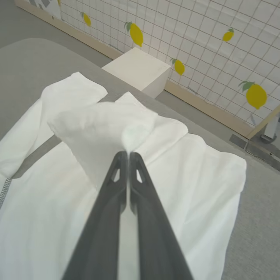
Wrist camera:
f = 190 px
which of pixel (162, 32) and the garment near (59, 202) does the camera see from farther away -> Pixel (162, 32)
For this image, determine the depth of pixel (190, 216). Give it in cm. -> 30.4 cm
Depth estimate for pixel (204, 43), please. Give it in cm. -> 72.8 cm
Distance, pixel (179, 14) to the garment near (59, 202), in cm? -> 75.7 cm
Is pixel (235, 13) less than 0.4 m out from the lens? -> No
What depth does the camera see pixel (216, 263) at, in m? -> 0.275 m
